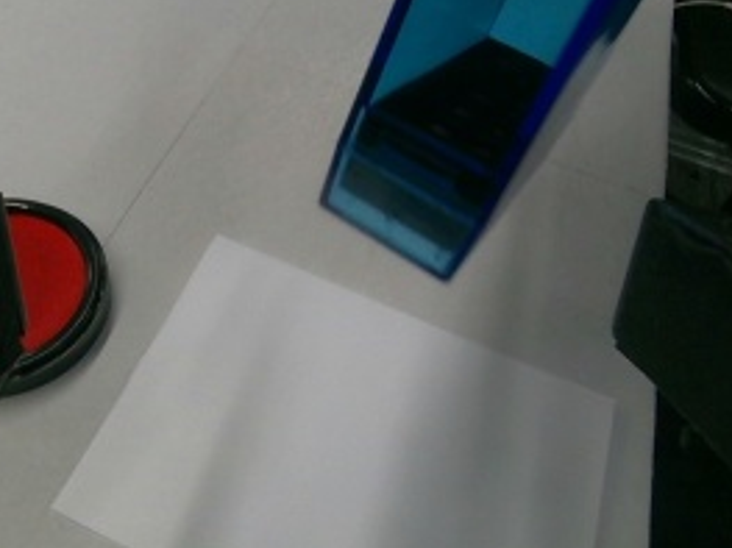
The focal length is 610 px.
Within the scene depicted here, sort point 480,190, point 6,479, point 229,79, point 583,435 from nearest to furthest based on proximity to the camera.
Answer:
point 480,190 < point 6,479 < point 583,435 < point 229,79

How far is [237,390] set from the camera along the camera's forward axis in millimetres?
191

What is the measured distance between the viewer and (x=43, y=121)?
0.232m

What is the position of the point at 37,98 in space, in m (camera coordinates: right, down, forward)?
(-0.138, -0.074, 0.237)

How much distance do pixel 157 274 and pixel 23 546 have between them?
0.308 feet

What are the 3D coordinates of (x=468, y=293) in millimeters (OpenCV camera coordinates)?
(37, 7, 229)

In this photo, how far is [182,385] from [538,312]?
0.130 meters

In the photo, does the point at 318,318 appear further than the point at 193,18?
No

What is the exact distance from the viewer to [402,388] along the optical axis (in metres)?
0.204

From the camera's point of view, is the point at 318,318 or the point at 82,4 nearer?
the point at 318,318

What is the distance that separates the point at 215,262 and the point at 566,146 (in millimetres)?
167

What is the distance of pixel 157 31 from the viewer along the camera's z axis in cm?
27.2

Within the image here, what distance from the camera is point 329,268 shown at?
22.3 centimetres

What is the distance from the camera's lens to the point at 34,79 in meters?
0.242

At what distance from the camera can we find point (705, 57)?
2.551ft

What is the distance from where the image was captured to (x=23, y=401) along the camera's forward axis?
0.174 metres

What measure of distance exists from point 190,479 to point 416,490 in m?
0.068
